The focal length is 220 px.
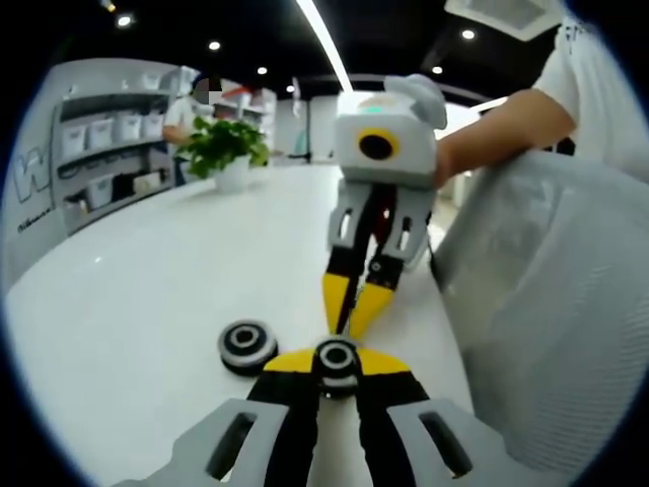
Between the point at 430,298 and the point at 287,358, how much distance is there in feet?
0.54

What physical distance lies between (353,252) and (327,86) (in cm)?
573.8

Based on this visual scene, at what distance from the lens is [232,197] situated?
623mm

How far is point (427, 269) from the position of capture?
255mm

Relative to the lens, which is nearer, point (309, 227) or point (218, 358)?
point (218, 358)

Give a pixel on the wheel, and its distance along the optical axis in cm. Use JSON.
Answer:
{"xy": [336, 355], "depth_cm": 12.4}

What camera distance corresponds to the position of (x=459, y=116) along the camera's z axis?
12.548 feet

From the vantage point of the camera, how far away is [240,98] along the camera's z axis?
263.9 cm

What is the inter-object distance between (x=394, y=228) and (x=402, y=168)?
0.141 ft

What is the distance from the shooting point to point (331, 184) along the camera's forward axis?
82.2 cm

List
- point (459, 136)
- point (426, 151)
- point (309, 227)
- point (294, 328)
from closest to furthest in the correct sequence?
1. point (426, 151)
2. point (294, 328)
3. point (459, 136)
4. point (309, 227)

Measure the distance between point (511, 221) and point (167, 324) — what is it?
0.36 metres

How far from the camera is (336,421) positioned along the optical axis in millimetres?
96

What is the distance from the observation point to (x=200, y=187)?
3.006ft

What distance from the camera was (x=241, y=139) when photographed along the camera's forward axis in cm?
62.3

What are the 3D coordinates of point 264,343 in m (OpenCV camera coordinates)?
(-0.044, 0.061, 0.128)

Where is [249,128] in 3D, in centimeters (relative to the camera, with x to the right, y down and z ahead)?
(-29.2, -43.8, 65.1)
